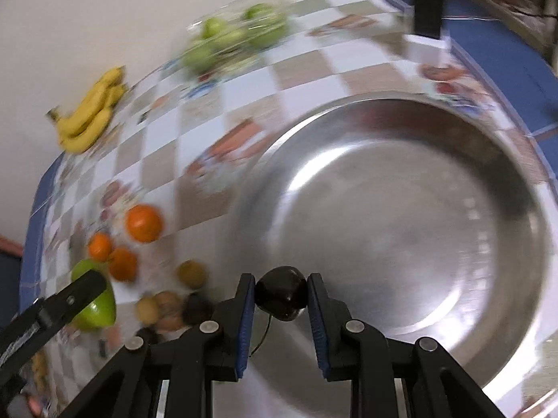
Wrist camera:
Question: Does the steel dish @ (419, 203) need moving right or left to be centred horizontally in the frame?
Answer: Left.

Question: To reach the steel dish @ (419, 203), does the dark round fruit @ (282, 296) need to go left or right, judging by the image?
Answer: Right.

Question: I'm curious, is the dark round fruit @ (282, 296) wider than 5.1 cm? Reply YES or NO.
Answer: NO.

